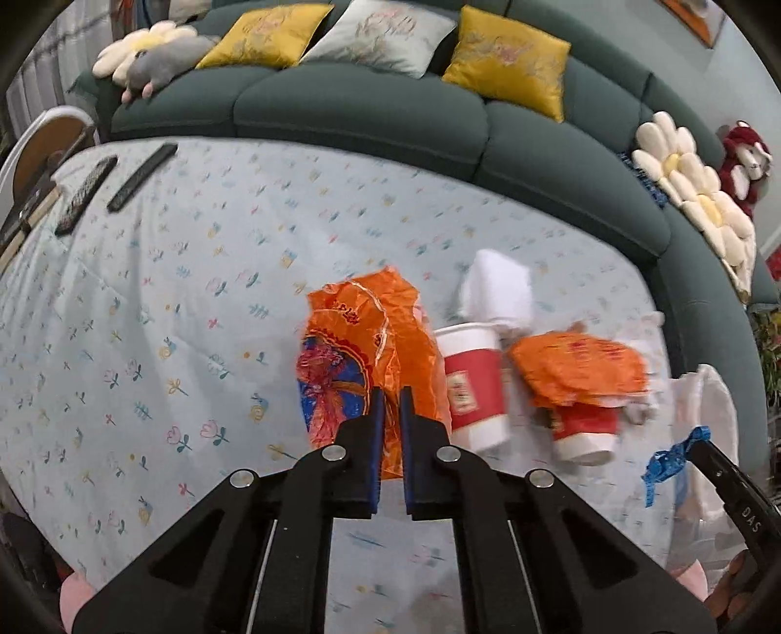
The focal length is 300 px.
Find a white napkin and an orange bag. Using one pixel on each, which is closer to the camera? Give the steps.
White napkin: at (494, 293), depth ≈ 24.6 cm
Orange bag: at (367, 335), depth ≈ 13.5 cm
Compare the depths: 13.5 < 24.6
Closer to the camera: orange bag
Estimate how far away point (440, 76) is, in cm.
77.7
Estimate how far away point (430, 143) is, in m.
0.64
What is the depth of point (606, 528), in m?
0.04
